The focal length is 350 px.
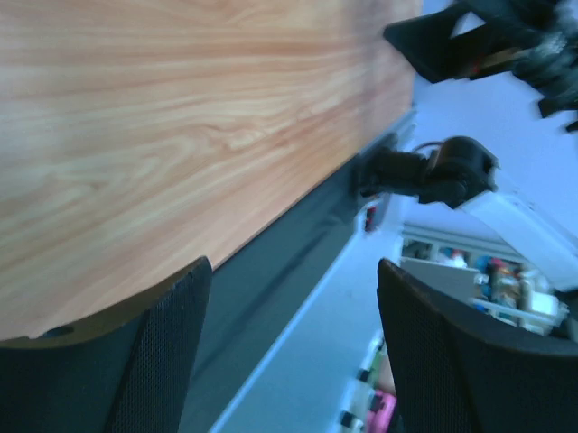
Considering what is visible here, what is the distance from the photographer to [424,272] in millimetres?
2577

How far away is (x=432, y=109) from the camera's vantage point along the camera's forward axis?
74.1cm

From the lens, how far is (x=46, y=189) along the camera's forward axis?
128 millimetres

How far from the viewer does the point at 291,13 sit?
0.822ft

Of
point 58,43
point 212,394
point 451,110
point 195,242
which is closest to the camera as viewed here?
point 58,43

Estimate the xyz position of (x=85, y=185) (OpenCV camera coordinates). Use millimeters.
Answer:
(-85, -14, 141)

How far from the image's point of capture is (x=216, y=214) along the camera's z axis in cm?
22.1

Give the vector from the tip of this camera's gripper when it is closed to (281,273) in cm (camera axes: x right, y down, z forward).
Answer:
(-1.1, 2.9, 16.7)

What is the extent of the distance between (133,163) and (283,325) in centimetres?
22.8

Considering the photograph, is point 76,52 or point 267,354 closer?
point 76,52

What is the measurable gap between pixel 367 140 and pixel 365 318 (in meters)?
0.357

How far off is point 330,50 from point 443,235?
630 mm

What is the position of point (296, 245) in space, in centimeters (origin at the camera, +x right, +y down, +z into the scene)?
(0.1, 2.5, 33.4)

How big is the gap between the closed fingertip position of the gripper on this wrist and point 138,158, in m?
0.087

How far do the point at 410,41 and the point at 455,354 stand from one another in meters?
0.352

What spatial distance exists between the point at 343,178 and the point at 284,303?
0.551 ft

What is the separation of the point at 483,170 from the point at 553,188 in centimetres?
37.1

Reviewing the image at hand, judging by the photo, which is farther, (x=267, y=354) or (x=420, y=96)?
(x=420, y=96)

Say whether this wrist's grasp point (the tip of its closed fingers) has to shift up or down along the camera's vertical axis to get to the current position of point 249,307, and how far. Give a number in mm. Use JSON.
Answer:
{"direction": "down", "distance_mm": 48}

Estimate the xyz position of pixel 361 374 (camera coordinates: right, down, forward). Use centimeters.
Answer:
(14.3, 33.4, 75.2)

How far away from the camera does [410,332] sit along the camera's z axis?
0.106 m

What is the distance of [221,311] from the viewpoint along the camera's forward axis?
242 millimetres

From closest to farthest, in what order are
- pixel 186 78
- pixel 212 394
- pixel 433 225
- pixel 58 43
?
pixel 58 43
pixel 186 78
pixel 212 394
pixel 433 225

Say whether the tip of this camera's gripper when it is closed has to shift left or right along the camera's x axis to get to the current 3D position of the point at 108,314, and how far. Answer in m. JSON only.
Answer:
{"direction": "left", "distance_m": 0.045}

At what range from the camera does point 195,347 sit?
0.129 meters

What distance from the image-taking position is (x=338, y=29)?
0.326m

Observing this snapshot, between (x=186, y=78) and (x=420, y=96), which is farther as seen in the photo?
(x=420, y=96)
